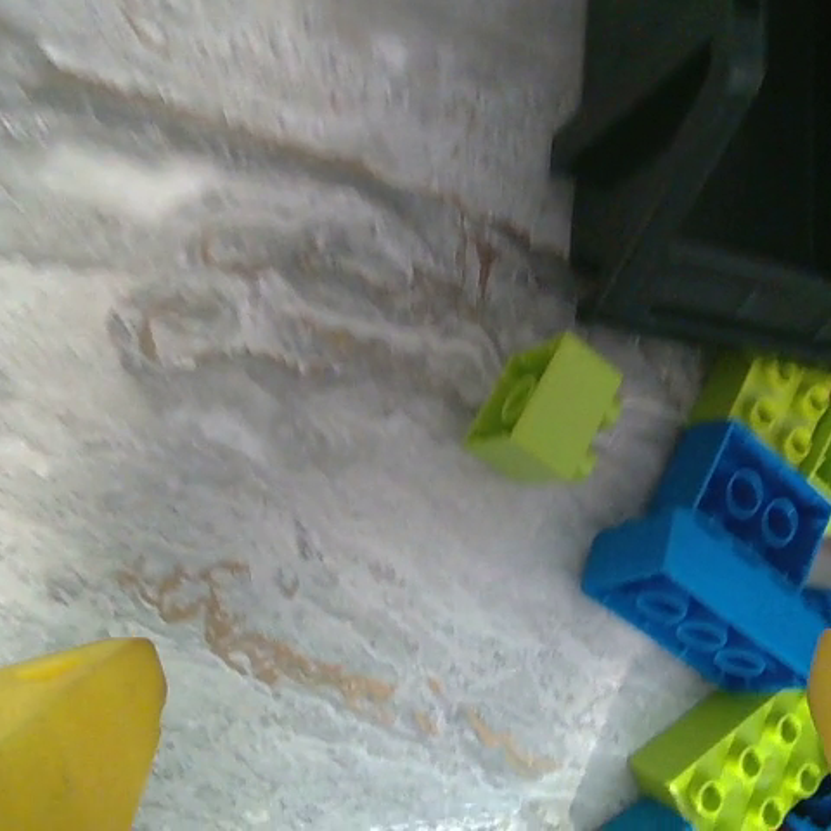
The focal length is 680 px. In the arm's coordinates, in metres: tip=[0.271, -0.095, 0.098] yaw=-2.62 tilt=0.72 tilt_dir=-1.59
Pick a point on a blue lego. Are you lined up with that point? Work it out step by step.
Blue lego: pixel (665, 570)
Spot straight below the gripper: (344, 604)
Gap right in the image ≈ 0.071 m
Gap up in the image ≈ 0.008 m
Image right, in the arm's axes = (cos(yaw), sin(yaw)) = (cos(-2.62), sin(-2.62)) = (-0.867, -0.498)
Image up, in the arm's axes = (-sin(yaw), cos(yaw)) = (0.498, -0.867)
Move = gap right × image right + gap up × image up = 0.071 × (-0.867, -0.498) + 0.008 × (0.498, -0.867) = (-0.058, -0.042) m
Goal = tip + move = (0.271, -0.095) + (-0.058, -0.042) = (0.213, -0.137) m
Length of the move = √((-0.058)² + (-0.042)²) = 0.072 m
Lined up (within 0.02 m)? 0.072 ≥ 0.02, so no
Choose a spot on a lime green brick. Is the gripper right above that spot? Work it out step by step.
Lime green brick: pixel (554, 399)
Spot straight below the gripper: (344, 604)
Gap right in the image ≈ 0.042 m
Gap up in the image ≈ 0.050 m
Image right, in the arm's axes = (cos(yaw), sin(yaw)) = (cos(-2.62), sin(-2.62)) = (-0.867, -0.498)
Image up, in the arm's axes = (-sin(yaw), cos(yaw)) = (0.498, -0.867)
Move = gap right × image right + gap up × image up = 0.042 × (-0.867, -0.498) + 0.050 × (0.498, -0.867) = (-0.012, -0.064) m
Goal = tip + move = (0.271, -0.095) + (-0.012, -0.064) = (0.259, -0.159) m
Length of the move = √((-0.012)² + (-0.064)²) = 0.065 m
Lined up (within 0.02 m)? 0.065 ≥ 0.02, so no
